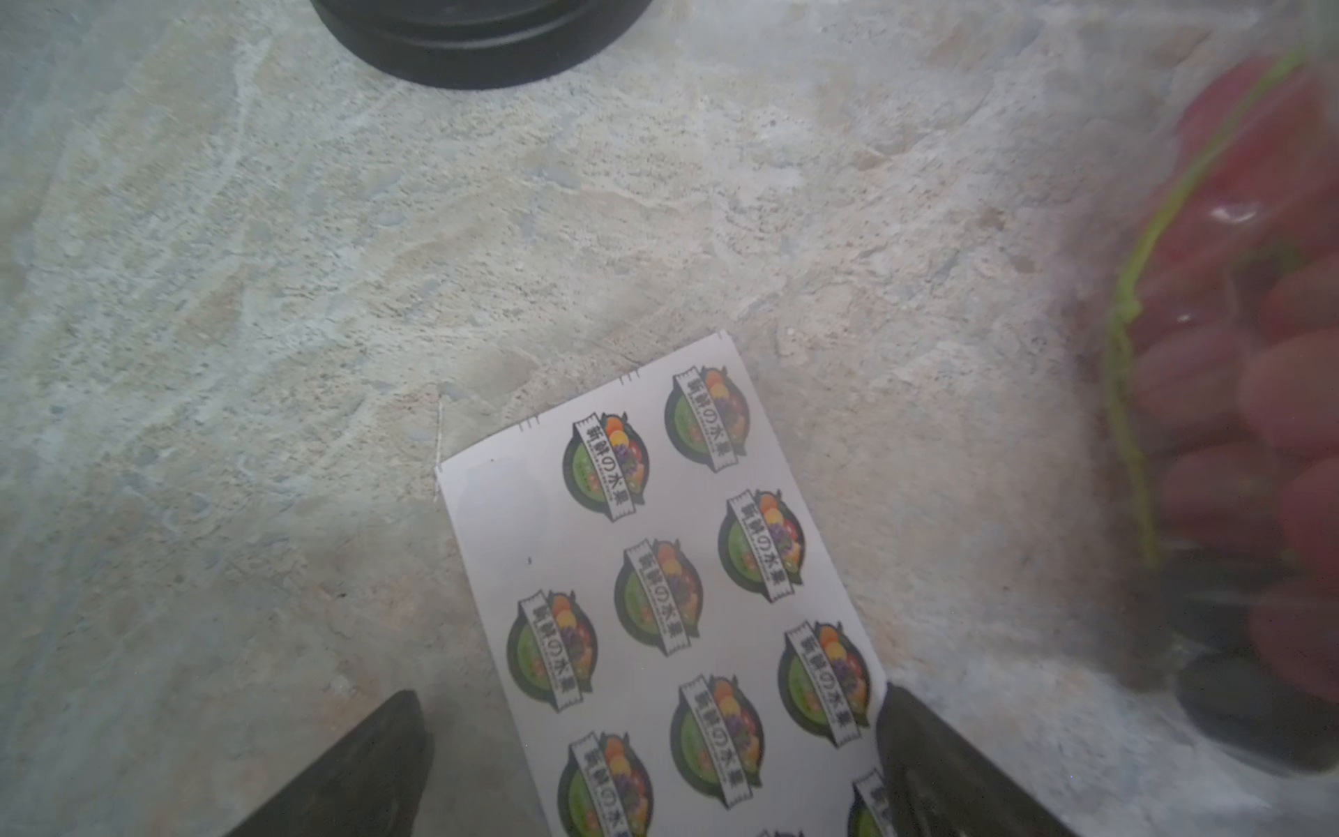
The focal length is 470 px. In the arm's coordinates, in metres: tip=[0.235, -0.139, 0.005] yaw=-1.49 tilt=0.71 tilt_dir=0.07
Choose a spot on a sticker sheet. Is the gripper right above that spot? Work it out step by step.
Sticker sheet: pixel (685, 658)
Going straight down, the gripper lands at: (650, 703)
Error right in the picture ≈ 0.008 m
Error up in the picture ≈ 0.008 m
Picture right, in the arm's axes = (cos(yaw), sin(yaw)) = (cos(-1.49), sin(-1.49)) = (0.081, -0.997)
Picture up, in the arm's axes = (-sin(yaw), cos(yaw)) = (0.997, 0.081)
Move = error right * picture right + error up * picture up = 0.008 * (0.081, -0.997) + 0.008 * (0.997, 0.081) = (0.009, -0.007) m
New position = tip + move = (0.235, -0.139) + (0.009, -0.007) = (0.244, -0.146) m
Length of the move = sqrt(0.009^2 + (-0.007)^2) = 0.011 m
Lined up (within 0.02 m)? 0.011 < 0.02, so yes
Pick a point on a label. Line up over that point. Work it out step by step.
Label: pixel (741, 503)
Going straight down, the gripper lands at: (650, 703)
Error right in the picture ≈ 0.020 m
Error up in the picture ≈ 0.038 m
Picture right, in the arm's axes = (cos(yaw), sin(yaw)) = (cos(-1.49), sin(-1.49)) = (0.081, -0.997)
Picture up, in the arm's axes = (-sin(yaw), cos(yaw)) = (0.997, 0.081)
Move = error right * picture right + error up * picture up = 0.020 * (0.081, -0.997) + 0.038 * (0.997, 0.081) = (0.040, -0.017) m
New position = tip + move = (0.235, -0.139) + (0.040, -0.017) = (0.275, -0.156) m
Length of the move = sqrt(0.040^2 + (-0.017)^2) = 0.043 m
Lined up before the move (within 0.02 m)? 0.043 >= 0.02, so no
